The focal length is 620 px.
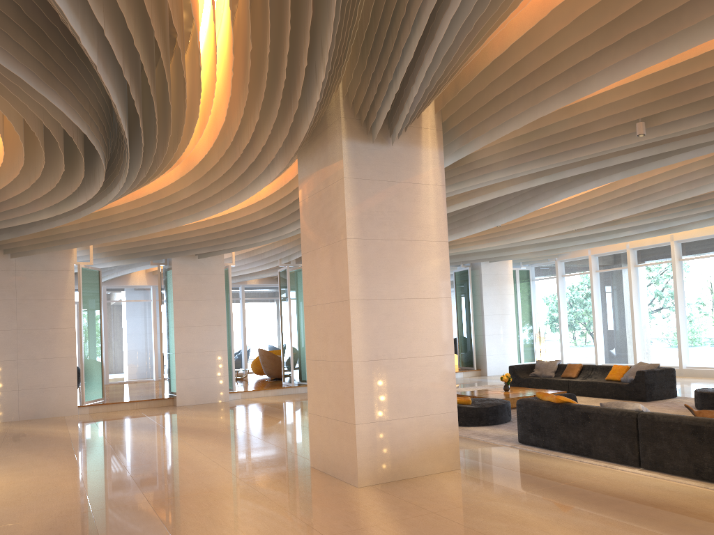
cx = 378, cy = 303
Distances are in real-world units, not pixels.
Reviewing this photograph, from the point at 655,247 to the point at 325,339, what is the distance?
12947 millimetres

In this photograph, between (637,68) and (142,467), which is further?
(142,467)

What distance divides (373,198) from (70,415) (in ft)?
34.8

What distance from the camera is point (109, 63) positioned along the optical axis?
4854mm

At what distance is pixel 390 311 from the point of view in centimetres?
644

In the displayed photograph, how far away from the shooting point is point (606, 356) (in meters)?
18.2

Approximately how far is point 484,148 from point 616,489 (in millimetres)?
4446

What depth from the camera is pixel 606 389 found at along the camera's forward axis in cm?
1201

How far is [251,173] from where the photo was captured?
26.6ft

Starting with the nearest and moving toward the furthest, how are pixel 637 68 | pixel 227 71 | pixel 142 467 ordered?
pixel 637 68 < pixel 227 71 < pixel 142 467

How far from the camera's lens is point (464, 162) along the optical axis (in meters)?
8.40

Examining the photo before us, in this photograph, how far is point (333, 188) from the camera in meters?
6.51

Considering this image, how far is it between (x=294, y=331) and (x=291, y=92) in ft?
38.4

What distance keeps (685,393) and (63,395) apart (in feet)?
43.3

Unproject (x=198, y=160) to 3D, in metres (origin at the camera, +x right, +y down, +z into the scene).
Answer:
(-2.42, -1.92, 8.30)

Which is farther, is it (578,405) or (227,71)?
(578,405)

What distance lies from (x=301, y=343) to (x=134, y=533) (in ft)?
38.6

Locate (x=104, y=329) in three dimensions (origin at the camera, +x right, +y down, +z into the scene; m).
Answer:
(-9.21, 0.87, 20.77)

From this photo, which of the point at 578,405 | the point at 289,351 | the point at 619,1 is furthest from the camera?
the point at 289,351

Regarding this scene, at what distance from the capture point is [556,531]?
181 inches

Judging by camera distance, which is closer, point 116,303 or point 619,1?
point 619,1

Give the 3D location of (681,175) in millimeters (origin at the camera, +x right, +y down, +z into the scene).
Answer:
(4852, -2050, 9897)

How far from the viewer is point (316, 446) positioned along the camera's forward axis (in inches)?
278
